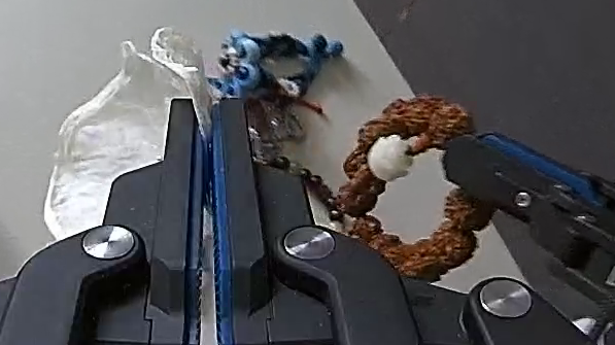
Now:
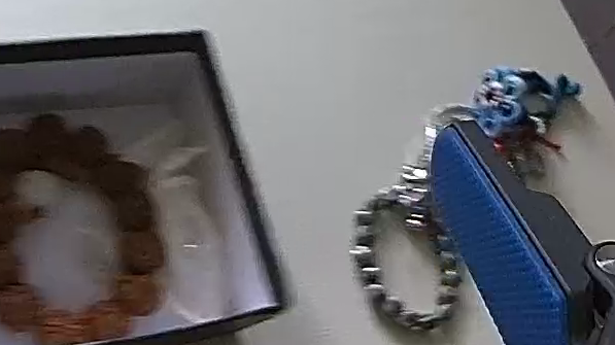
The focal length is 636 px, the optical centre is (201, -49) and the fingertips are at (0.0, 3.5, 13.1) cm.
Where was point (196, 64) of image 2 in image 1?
out of view
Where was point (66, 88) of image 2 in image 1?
out of view
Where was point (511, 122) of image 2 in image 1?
[251, 85]
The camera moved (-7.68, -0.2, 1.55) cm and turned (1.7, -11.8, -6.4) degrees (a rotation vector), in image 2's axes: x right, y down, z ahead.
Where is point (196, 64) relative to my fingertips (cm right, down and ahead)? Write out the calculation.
Same point in image 1: out of view, so can't triangulate
Depth by eye ≈ 24.9 cm
Right of the camera = (x − centre x) × depth ÷ focal length = (196 − 201) × 24.9 ÷ 636 = -0.2 cm
Down from the camera = (y − centre y) × depth ÷ focal length = (64 − (-49)) × 24.9 ÷ 636 = 4.4 cm
From the fingertips = (right, down, depth) − fingertips = (-0.2, 4.4, 24.9) − (0.0, 3.5, 13.1) = (-0.2, 0.9, 11.8) cm
Between the fingers? no
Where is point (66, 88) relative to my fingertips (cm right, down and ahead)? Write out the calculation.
Same point in image 1: out of view, so can't triangulate
Depth by eye ≈ 24.6 cm
Right of the camera ≈ -5.4 cm
Down from the camera ≈ 5.4 cm
From the fingertips = (right, down, depth) − fingertips = (-5.4, 5.4, 24.6) − (0.0, 3.5, 13.1) = (-5.4, 1.9, 11.5) cm
Between the fingers? no
